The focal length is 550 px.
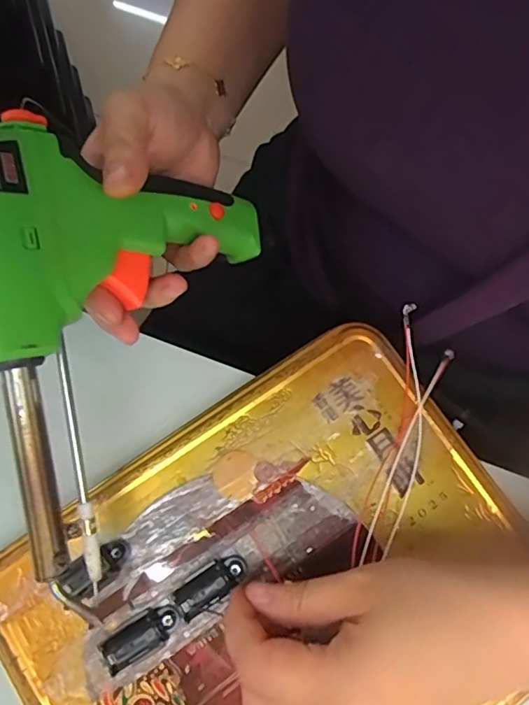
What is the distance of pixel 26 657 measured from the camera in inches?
9.91

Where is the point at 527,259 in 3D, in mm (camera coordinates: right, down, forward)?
(98, -34, 204)

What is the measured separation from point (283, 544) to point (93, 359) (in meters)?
0.134

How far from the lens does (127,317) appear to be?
0.241m

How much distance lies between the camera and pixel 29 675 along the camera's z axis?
0.250m

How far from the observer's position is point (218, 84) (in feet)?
0.976

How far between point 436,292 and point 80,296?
0.172m

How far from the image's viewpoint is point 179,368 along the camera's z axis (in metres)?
0.299

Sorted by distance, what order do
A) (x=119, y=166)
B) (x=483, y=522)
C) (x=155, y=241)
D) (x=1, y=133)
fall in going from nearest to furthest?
(x=1, y=133) → (x=119, y=166) → (x=155, y=241) → (x=483, y=522)

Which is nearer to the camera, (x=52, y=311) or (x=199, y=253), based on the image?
(x=52, y=311)

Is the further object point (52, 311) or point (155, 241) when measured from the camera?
point (155, 241)

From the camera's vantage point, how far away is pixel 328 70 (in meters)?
0.229

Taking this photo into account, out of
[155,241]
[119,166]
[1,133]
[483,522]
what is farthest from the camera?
[483,522]

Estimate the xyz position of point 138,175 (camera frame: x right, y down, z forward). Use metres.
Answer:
(-0.050, -0.071, 0.220)

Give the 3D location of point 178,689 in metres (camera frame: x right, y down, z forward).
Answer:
(-0.039, 0.153, 0.249)

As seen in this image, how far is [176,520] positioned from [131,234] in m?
0.136

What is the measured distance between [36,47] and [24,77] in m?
0.038

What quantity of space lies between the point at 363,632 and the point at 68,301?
0.165m

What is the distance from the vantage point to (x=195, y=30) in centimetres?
29.9

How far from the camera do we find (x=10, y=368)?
0.198 meters

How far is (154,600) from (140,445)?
0.074 metres

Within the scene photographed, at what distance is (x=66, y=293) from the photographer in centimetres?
21.0

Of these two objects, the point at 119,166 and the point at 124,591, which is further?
the point at 124,591
